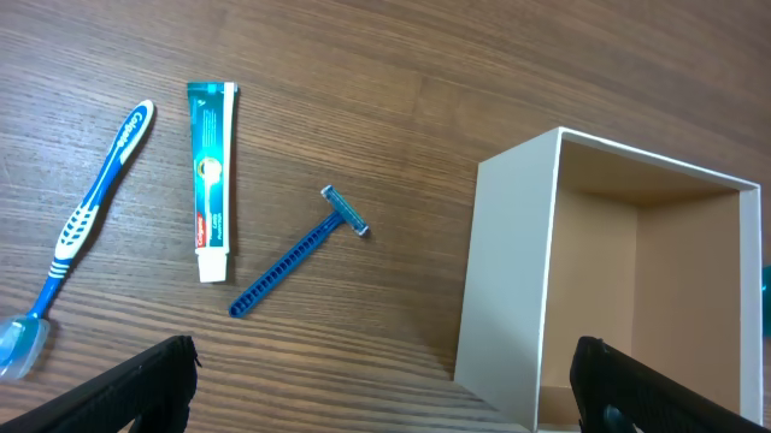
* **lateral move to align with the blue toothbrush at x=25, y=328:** Left by 21 cm
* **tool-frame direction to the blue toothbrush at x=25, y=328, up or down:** Down
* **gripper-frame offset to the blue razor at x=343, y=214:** Left by 3 cm / down by 5 cm / forward by 19 cm
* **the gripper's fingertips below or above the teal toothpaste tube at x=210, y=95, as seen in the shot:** Below
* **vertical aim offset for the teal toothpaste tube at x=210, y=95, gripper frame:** Up by 3 cm
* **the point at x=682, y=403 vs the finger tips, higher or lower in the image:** Lower
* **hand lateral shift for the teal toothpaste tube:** Left by 13 cm
